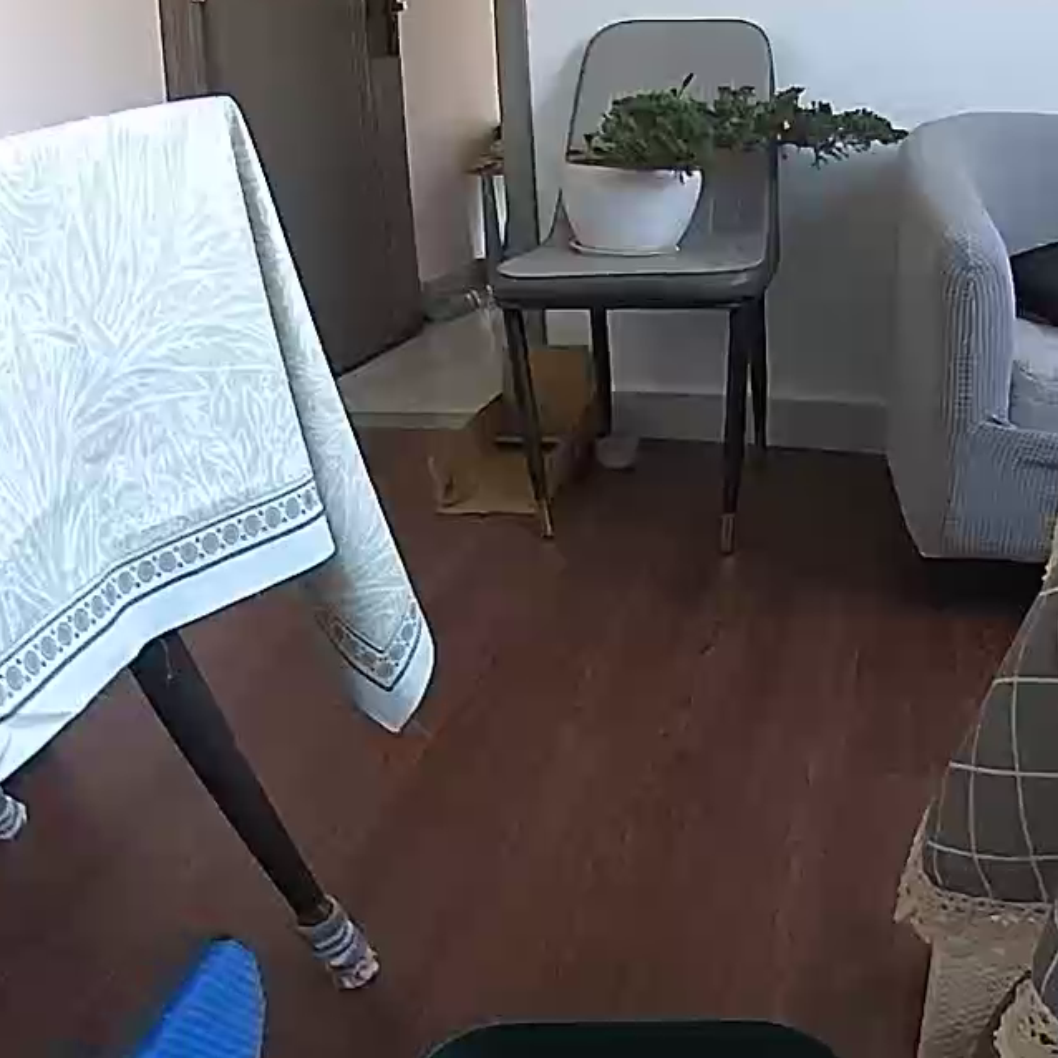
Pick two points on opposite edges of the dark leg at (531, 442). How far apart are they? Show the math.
Actual span ≈ 36.9 cm
Edge pixels: (513, 308), (545, 537)
Span in pixels = √((545 - 513)² + (537 - 308)²) = 231 px
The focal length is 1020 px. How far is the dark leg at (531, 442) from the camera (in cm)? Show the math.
Depth = focal length · actual span / span in pixels = 1020 · 36.9 / 231 = 162.9 cm
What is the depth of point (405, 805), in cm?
108.5
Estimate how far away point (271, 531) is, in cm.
55.7
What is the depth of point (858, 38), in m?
1.518
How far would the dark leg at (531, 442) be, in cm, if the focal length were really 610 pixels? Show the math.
Depth = focal length · actual span / span in pixels = 610 · 36.9 / 231 = 97.4 cm
